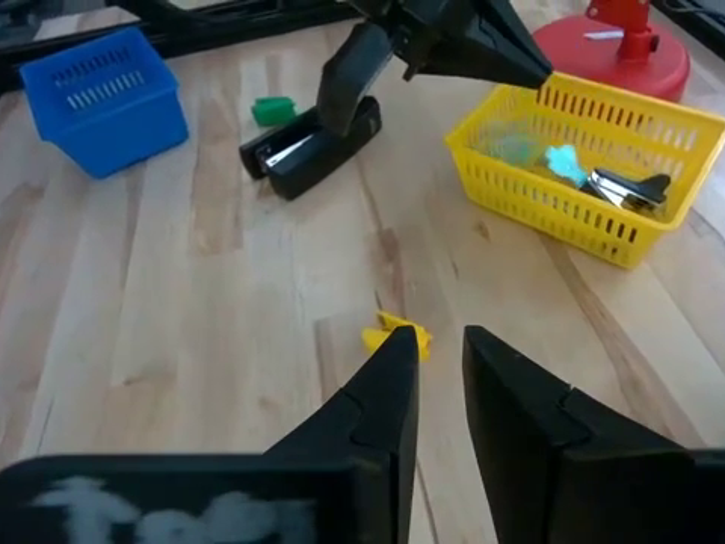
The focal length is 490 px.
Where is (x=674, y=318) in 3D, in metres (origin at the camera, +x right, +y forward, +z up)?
(0.185, 0.277, -0.027)

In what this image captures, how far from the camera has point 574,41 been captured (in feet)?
1.42

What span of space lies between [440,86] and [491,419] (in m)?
0.43

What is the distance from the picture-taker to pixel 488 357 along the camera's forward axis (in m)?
0.09

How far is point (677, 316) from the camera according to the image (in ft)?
0.91

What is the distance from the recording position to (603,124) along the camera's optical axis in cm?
34.6

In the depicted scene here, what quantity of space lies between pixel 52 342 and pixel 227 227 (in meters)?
0.14

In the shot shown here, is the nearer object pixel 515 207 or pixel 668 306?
pixel 668 306

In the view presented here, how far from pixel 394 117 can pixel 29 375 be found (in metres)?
0.34

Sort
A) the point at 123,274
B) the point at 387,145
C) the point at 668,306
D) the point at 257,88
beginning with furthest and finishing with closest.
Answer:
1. the point at 257,88
2. the point at 387,145
3. the point at 123,274
4. the point at 668,306

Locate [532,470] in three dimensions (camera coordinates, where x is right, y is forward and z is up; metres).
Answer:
(0.023, 0.066, -0.027)

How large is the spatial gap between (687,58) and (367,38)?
321mm

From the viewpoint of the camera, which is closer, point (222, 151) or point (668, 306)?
point (668, 306)

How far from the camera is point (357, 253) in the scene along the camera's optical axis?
35.0 cm

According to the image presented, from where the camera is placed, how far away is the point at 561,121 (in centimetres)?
36.8

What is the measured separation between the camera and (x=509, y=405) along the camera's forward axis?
73mm

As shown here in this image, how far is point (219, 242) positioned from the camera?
379mm

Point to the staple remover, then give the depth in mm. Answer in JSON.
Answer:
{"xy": [603, 182], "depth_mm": 307}
